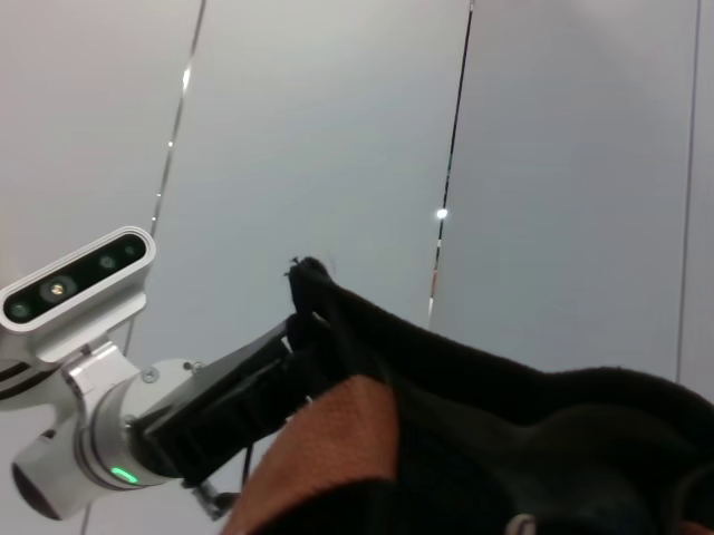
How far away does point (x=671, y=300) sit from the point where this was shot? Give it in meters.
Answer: 0.649
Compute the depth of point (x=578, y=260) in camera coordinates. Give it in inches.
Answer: 29.6
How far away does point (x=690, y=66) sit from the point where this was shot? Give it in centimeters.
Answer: 67.9
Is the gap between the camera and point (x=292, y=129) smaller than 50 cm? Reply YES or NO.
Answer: NO.
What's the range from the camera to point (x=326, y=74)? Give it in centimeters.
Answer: 89.1
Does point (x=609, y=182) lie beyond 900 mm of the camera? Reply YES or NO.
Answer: NO.
